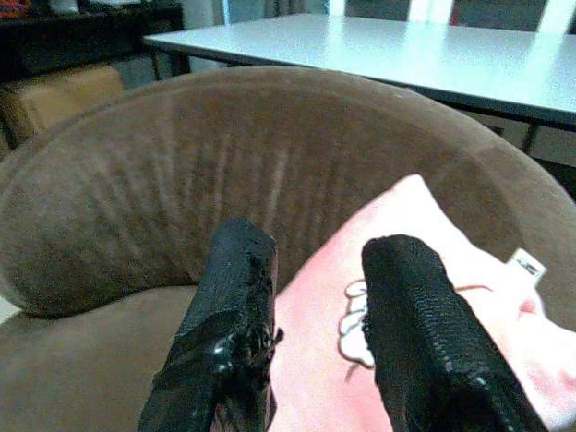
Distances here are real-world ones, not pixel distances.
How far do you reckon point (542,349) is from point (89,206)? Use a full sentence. A straight line from point (542,349) to point (89,206) would be 24.0 inches long.
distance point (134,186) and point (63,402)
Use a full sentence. Measured point to point, point (134,186) and point (63,402) are 12.6 inches apart.
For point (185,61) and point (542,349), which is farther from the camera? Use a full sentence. In terms of distance to the camera, between point (185,61) and point (542,349) the larger belongs to point (185,61).
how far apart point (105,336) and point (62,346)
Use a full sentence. The actual distance between point (105,336) and point (62,346) is close to 2.5 inches.
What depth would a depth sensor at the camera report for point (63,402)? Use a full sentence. Point (63,402) appears at a camera distance of 19.6 inches.
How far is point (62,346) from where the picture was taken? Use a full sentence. Relative to the camera, point (62,346) sits at a depth of 22.9 inches.
